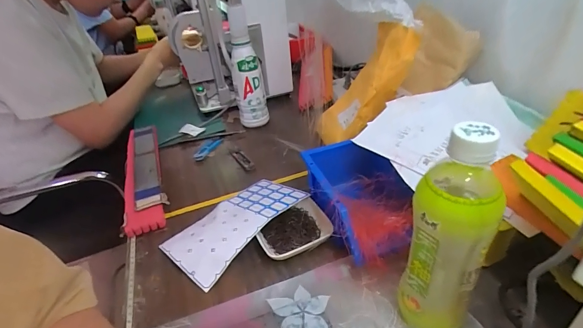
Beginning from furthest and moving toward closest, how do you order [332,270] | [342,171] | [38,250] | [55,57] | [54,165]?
1. [54,165]
2. [55,57]
3. [342,171]
4. [332,270]
5. [38,250]

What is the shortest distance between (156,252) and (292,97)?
0.579 m

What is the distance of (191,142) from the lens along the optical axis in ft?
2.304

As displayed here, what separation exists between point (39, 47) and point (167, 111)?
30.8cm

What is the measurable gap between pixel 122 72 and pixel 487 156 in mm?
1053

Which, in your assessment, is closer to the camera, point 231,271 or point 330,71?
point 231,271

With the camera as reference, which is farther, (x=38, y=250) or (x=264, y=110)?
(x=264, y=110)

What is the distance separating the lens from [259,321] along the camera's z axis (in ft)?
1.166

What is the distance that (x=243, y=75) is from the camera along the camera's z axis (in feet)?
2.198

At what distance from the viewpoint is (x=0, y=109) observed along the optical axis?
65.2cm

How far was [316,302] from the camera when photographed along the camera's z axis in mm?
365

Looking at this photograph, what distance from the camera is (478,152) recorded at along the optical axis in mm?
216

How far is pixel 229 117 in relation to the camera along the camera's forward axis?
81.4 cm

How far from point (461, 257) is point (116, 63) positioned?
3.570 ft

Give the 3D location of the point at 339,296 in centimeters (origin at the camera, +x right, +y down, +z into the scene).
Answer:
(5.6, 15.4, 37.4)

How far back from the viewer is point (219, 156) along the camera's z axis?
660mm

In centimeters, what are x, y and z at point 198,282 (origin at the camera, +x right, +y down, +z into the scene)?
(-11.6, 14.7, 40.2)

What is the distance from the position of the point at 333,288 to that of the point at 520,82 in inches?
15.96

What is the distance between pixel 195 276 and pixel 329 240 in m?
0.177

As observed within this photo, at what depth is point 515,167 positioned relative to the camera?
29.9 centimetres

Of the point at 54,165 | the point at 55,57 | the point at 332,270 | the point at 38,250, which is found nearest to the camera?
the point at 38,250

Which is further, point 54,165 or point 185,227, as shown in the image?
point 54,165

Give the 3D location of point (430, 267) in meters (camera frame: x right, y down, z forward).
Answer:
(0.119, 0.089, 0.277)
